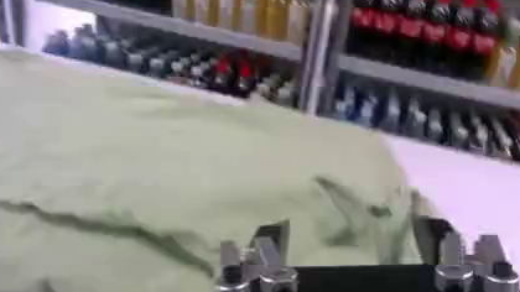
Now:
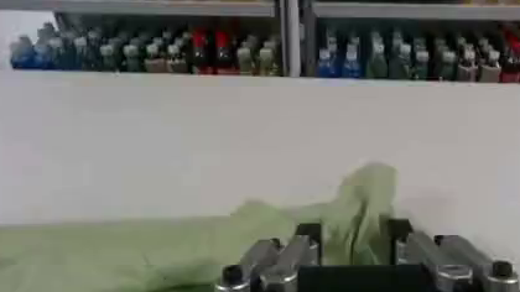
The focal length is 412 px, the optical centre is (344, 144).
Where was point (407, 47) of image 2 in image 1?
[422, 116]
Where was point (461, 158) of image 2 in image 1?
[451, 228]
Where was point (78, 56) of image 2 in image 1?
[107, 58]
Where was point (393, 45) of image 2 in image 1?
[408, 110]
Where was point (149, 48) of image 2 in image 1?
[174, 65]
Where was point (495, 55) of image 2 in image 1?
[507, 141]
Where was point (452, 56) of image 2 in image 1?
[465, 133]
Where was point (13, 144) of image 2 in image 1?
[10, 118]
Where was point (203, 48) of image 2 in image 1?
[226, 76]
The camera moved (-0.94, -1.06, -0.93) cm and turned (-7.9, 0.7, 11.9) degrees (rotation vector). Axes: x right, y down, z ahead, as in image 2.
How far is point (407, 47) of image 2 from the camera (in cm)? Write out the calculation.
Same point in image 1: (422, 116)
Lens distortion: small
With the camera's turn undone = (422, 116) rotated by (7.9, -0.7, -11.9) degrees = (405, 43)
Disparity in y = 43 - 47 = -4 px, too small to triangulate
Depth by eye ≈ 125.0 cm
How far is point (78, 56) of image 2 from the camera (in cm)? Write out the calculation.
Same point in image 1: (107, 58)
Lens distortion: small
With the camera's turn undone = (107, 58) rotated by (7.9, -0.7, -11.9) degrees = (74, 50)
Disparity in y = 50 - 56 = -6 px, too small to triangulate
Depth by eye ≈ 127.6 cm
